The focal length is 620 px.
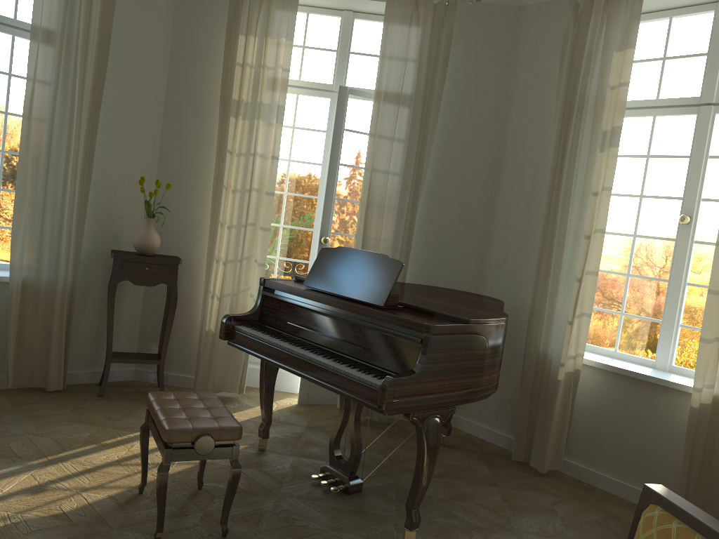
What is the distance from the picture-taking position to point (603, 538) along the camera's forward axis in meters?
3.54

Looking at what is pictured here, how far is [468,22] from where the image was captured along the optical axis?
198 inches

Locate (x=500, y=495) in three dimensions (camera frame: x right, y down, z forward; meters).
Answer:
(0.90, 1.44, 3.96)

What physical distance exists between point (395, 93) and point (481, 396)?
105 inches

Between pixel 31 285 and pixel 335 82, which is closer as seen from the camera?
pixel 31 285

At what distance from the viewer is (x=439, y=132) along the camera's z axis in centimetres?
511

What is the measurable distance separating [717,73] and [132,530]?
4477 mm

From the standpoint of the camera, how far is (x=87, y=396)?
476 centimetres

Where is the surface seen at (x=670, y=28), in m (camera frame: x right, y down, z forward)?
(2.21, -1.72, 4.44)

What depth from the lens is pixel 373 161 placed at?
4903mm

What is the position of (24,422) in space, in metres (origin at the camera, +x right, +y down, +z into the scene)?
(-2.20, 1.01, 4.10)

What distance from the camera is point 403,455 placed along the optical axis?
444cm

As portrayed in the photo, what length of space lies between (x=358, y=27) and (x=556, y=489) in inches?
158

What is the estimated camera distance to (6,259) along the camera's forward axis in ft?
16.0

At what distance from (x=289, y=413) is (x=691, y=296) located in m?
3.10

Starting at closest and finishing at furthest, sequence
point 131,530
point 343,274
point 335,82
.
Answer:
point 131,530
point 343,274
point 335,82

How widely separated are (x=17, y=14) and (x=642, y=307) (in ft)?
16.8

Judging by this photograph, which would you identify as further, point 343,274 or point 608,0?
point 608,0

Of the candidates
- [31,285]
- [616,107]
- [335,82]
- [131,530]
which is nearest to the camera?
[131,530]

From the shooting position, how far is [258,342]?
3.67m

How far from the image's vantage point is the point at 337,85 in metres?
5.41

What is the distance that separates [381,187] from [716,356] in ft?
8.52
